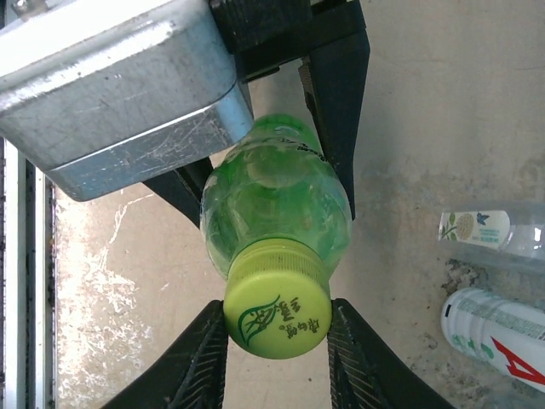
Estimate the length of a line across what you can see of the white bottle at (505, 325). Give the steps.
Physical size ≈ 5.7 cm
Edge pixels: (488, 362), (516, 302)
Size in the image = √((516 - 488)² + (362 - 302)²) = 66 px
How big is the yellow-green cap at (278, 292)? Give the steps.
Physical size ≈ 3.2 cm
Edge pixels: (278, 239), (278, 358)
Size in the image = 358 - 239 = 119 px
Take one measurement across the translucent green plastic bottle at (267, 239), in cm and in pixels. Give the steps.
Physical size ≈ 5.6 cm
Edge pixels: (209, 255), (350, 217)
Size in the image = √((350 - 209)² + (255 - 217)²) = 146 px
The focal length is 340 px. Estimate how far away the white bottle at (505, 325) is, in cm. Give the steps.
Depth = focal length × physical size / size in the image = 340 × 5.7 / 66 = 29.4 cm
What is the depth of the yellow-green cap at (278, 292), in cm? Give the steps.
Depth = focal length × physical size / size in the image = 340 × 3.2 / 119 = 9.1 cm
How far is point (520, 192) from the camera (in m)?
0.369
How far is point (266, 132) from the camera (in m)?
0.154
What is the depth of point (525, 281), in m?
0.368
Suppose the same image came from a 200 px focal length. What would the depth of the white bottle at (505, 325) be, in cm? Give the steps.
Depth = focal length × physical size / size in the image = 200 × 5.7 / 66 = 17.3 cm
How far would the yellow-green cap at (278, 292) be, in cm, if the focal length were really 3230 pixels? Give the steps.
Depth = focal length × physical size / size in the image = 3230 × 3.2 / 119 = 86.9 cm
